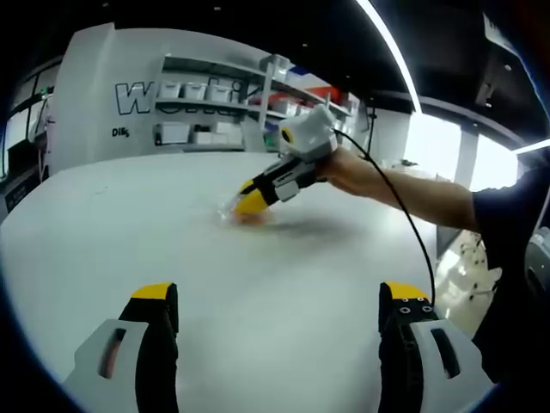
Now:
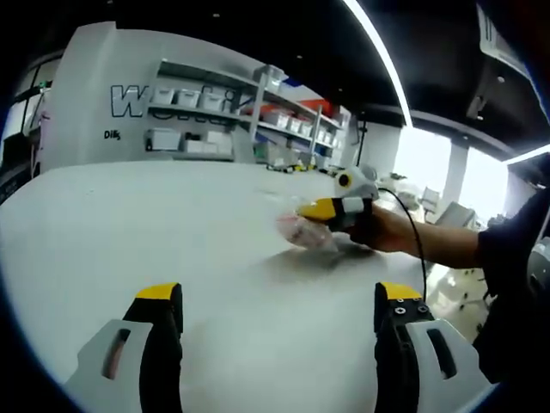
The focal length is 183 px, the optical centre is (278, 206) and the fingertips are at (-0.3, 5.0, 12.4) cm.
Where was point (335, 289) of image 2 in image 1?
[338, 284]
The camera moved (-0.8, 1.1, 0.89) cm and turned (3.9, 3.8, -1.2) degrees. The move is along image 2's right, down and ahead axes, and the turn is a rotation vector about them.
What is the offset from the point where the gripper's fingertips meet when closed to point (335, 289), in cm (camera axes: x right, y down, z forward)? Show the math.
Match in image 1: (338, 284)
Lens distortion: large, but it mostly cancels out here
Corrected for the turn = (338, 284) rotated by (-3.9, -3.8, 1.2) degrees = (325, 299)
Shift in x = 325 - 335 = -10 px
Pixels from centre = 325 - 278 = 47 px
Depth = (focal length × move right - pixels from centre × move ahead) / shift = (183 × (-0.8) - 47 × 0.89) / (-10) = (-146.4 - 41.83) / (-10) = -188.23 / (-10) = 18.8 cm
Right of the camera ≈ 6.6 cm
Down from the camera ≈ 9.5 cm
From the fingertips = (right, down, depth) - fingertips = (6.6, 9.5, 18.8) - (-0.3, 5.0, 12.4) = (6.9, 4.5, 6.4) cm
Would the fingertips close on that exact spot? no
